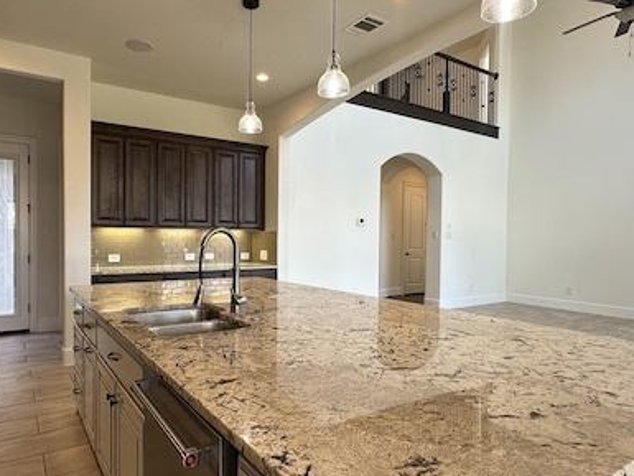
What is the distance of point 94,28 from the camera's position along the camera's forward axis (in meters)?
3.30

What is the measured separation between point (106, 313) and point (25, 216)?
4.26 metres

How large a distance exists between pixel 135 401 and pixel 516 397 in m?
1.10

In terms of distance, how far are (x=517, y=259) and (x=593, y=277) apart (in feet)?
4.14

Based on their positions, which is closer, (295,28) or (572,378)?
(572,378)

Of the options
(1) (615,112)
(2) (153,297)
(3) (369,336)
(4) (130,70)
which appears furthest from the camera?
(1) (615,112)

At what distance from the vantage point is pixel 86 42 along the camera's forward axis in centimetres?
353

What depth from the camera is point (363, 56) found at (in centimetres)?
397

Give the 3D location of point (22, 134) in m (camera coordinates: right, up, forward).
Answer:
(-3.63, 1.27, 4.94)

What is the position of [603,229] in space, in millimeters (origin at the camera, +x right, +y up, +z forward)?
(4469, 116, 7179)

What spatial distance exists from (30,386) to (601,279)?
7.89 meters

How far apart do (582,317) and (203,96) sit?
6414mm

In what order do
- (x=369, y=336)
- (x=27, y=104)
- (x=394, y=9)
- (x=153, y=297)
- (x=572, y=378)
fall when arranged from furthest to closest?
(x=27, y=104) > (x=394, y=9) > (x=153, y=297) > (x=369, y=336) > (x=572, y=378)

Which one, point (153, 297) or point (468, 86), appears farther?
point (468, 86)

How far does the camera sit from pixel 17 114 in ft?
16.1

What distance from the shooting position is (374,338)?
1.46 meters

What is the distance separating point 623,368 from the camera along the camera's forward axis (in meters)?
1.21

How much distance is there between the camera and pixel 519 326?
171 cm

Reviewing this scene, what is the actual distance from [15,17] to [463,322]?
3.73 meters

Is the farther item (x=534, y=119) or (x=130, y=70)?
(x=534, y=119)

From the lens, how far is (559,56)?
770 centimetres

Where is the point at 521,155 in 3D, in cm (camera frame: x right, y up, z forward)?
(371, 151, 829)

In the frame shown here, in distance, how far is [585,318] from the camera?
676cm
